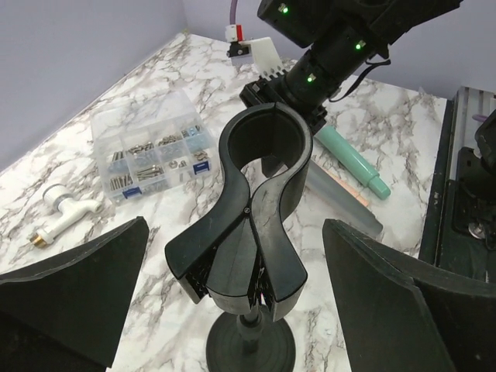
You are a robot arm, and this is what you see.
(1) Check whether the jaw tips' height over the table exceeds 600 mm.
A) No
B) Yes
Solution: A)
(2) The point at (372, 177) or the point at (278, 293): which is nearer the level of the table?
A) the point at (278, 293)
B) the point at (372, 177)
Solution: B)
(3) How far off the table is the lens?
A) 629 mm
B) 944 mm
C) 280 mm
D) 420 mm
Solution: D)
